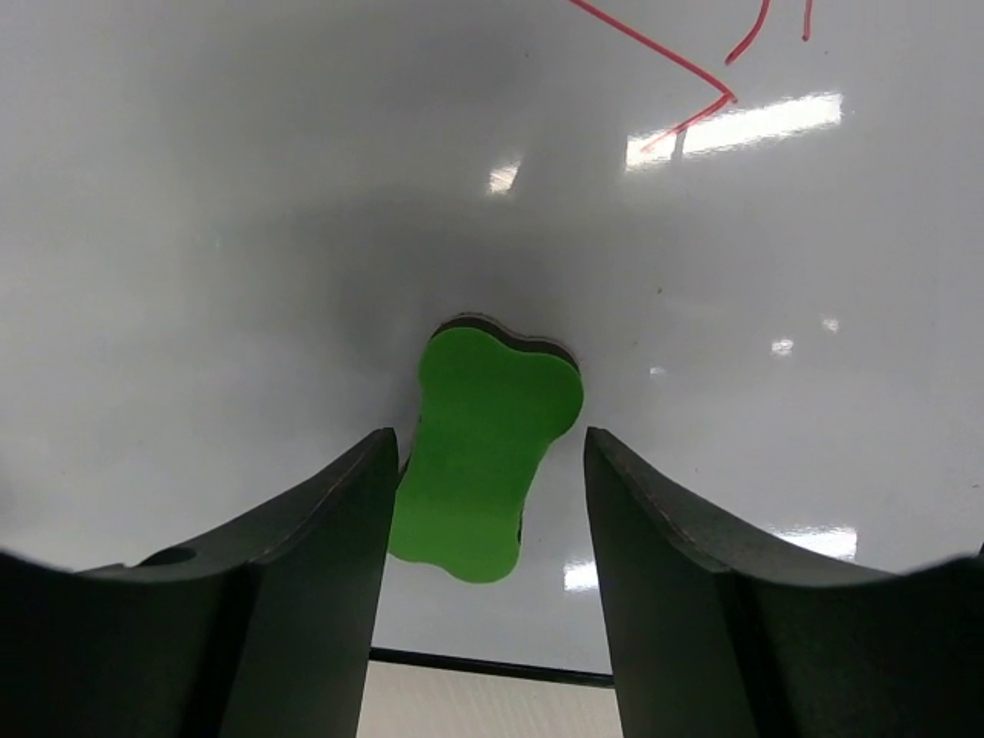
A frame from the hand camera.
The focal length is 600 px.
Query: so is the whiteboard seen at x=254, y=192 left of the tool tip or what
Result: yes
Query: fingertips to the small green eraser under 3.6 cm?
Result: yes
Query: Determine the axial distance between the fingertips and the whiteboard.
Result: approximately 5.4 cm
